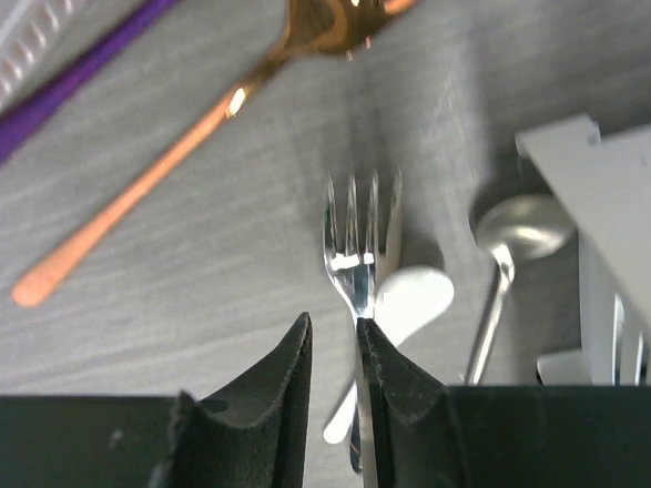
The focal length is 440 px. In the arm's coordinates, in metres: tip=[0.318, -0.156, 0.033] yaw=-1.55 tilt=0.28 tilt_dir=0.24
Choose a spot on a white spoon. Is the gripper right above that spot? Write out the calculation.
White spoon: pixel (418, 297)
Where the gripper would land: (339, 298)
Error right in the image ≈ 0.026 m
Error up in the image ≈ 0.010 m
Image right, in the arm's axes = (cos(yaw), sin(yaw)) = (cos(-1.55), sin(-1.55)) = (0.021, -1.000)
Image up, in the arm's axes = (-sin(yaw), cos(yaw)) = (1.000, 0.021)
Move = error right × image right + error up × image up = 0.026 × (0.021, -1.000) + 0.010 × (1.000, 0.021) = (0.011, -0.026) m
Goal = tip + move = (0.318, -0.156) + (0.011, -0.026) = (0.329, -0.182) m
Distance to move = √(0.011² + (-0.026)²) = 0.028 m
Lined up (within 0.02 m)? 0.028 ≥ 0.02, so no
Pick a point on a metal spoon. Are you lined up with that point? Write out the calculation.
Metal spoon: pixel (516, 240)
Where the gripper would land: (339, 298)
Error right in the image ≈ 0.056 m
Error up in the image ≈ 0.030 m
Image right, in the arm's axes = (cos(yaw), sin(yaw)) = (cos(-1.55), sin(-1.55)) = (0.021, -1.000)
Image up, in the arm's axes = (-sin(yaw), cos(yaw)) = (1.000, 0.021)
Move = error right × image right + error up × image up = 0.056 × (0.021, -1.000) + 0.030 × (1.000, 0.021) = (0.031, -0.055) m
Goal = tip + move = (0.318, -0.156) + (0.031, -0.055) = (0.349, -0.211) m
Distance to move = √(0.031² + (-0.055)²) = 0.063 m
Lined up (within 0.02 m)? 0.063 ≥ 0.02, so no
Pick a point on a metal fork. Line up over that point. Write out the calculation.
Metal fork: pixel (353, 264)
Where the gripper would land: (339, 298)
Error right in the image ≈ 0.004 m
Error up in the image ≈ 0.018 m
Image right, in the arm's axes = (cos(yaw), sin(yaw)) = (cos(-1.55), sin(-1.55)) = (0.021, -1.000)
Image up, in the arm's axes = (-sin(yaw), cos(yaw)) = (1.000, 0.021)
Move = error right × image right + error up × image up = 0.004 × (0.021, -1.000) + 0.018 × (1.000, 0.021) = (0.018, -0.004) m
Goal = tip + move = (0.318, -0.156) + (0.018, -0.004) = (0.336, -0.160) m
Distance to move = √(0.018² + (-0.004)²) = 0.018 m
Already lined up (within 0.02 m)? 0.018 < 0.02, so yes
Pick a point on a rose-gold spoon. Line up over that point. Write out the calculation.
Rose-gold spoon: pixel (191, 133)
Where the gripper would land: (339, 298)
Error right in the image ≈ -0.046 m
Error up in the image ≈ 0.059 m
Image right, in the arm's axes = (cos(yaw), sin(yaw)) = (cos(-1.55), sin(-1.55)) = (0.021, -1.000)
Image up, in the arm's axes = (-sin(yaw), cos(yaw)) = (1.000, 0.021)
Move = error right × image right + error up × image up = -0.046 × (0.021, -1.000) + 0.059 × (1.000, 0.021) = (0.058, 0.047) m
Goal = tip + move = (0.318, -0.156) + (0.058, 0.047) = (0.376, -0.109) m
Distance to move = √(0.058² + 0.047²) = 0.075 m
Already lined up (within 0.02 m)? 0.075 ≥ 0.02, so no
